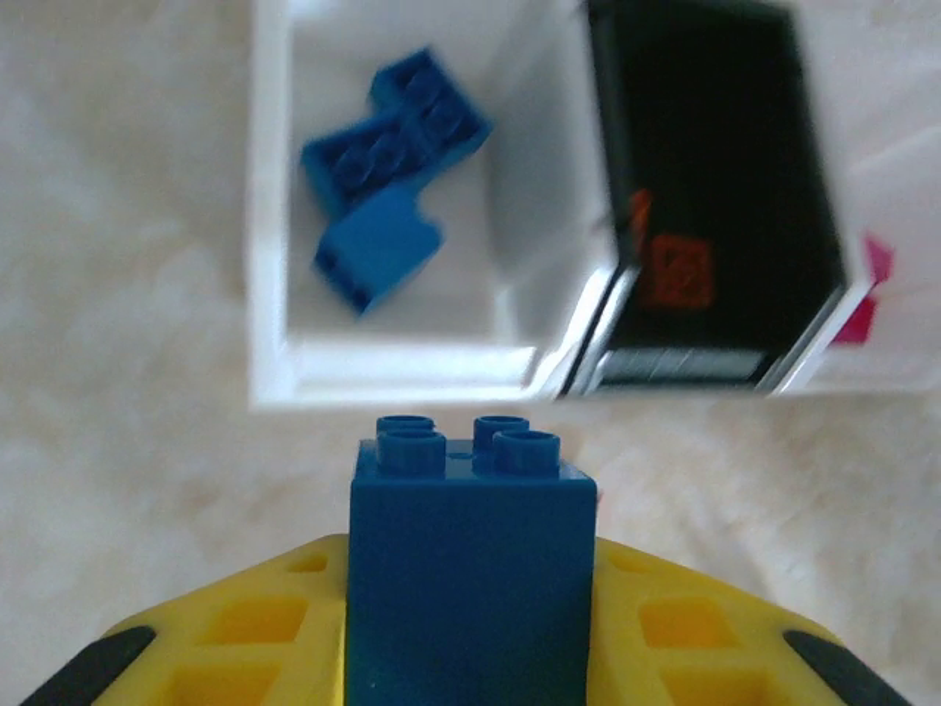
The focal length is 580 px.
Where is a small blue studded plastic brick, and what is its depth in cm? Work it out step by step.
Pixel: (384, 150)
Edges: (310, 186), (425, 141)
Span in the image = √((425 - 310)² + (186 - 141)²) = 123 px
Physical span ≈ 5.3 cm
Depth = focal length · physical span / span in the image = 580 · 5.3 / 123 = 25.0 cm
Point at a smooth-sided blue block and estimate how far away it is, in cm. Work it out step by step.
Pixel: (371, 250)
Edges: (331, 284), (417, 212)
Span in the image = √((417 - 331)² + (284 - 212)²) = 112 px
Physical span ≈ 4.5 cm
Depth = focal length · physical span / span in the image = 580 · 4.5 / 112 = 23.3 cm
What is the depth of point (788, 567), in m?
0.304
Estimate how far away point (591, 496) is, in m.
0.071
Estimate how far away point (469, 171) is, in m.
0.282
